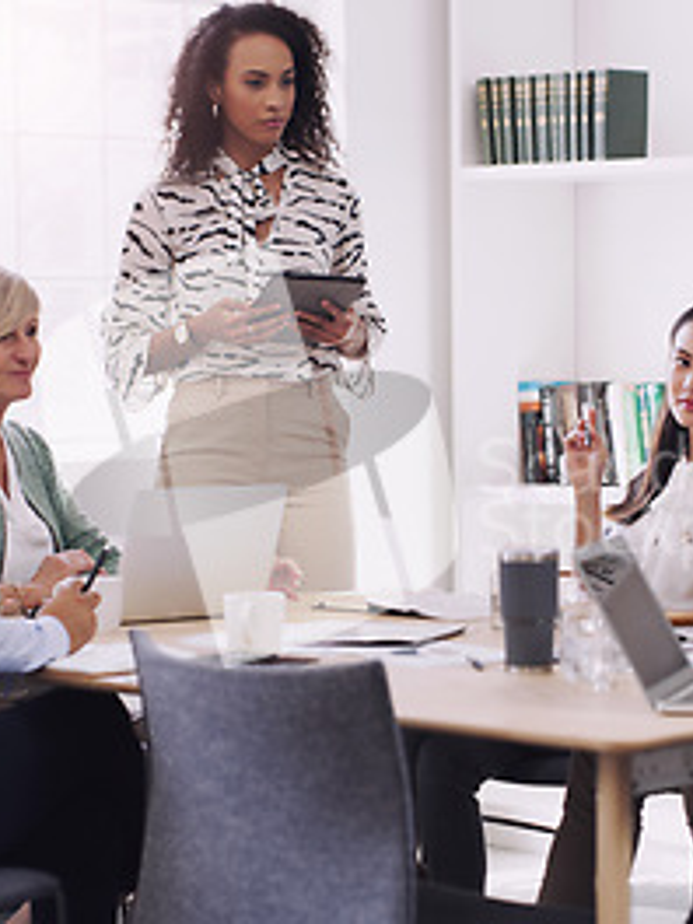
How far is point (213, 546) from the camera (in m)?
3.54
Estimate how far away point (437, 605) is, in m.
3.57
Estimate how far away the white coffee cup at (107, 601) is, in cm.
339.5
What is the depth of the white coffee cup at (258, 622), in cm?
303.3
